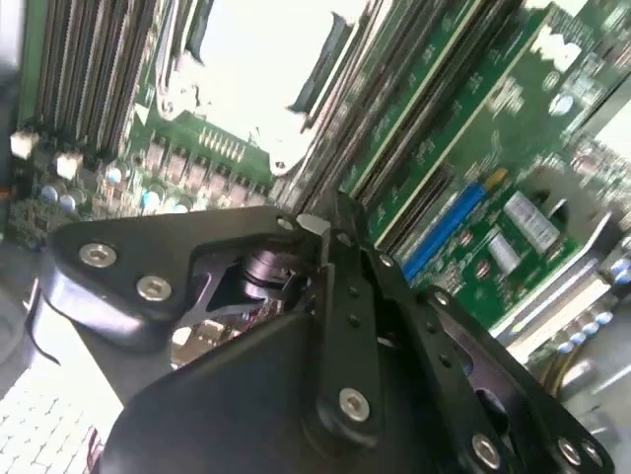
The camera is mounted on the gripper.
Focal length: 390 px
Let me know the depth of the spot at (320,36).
approx. 0.150 m
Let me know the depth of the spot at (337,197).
approx. 0.158 m
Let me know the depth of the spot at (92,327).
approx. 0.070 m
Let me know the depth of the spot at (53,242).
approx. 0.072 m
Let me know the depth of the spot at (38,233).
approx. 0.215 m
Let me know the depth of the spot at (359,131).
approx. 0.173 m
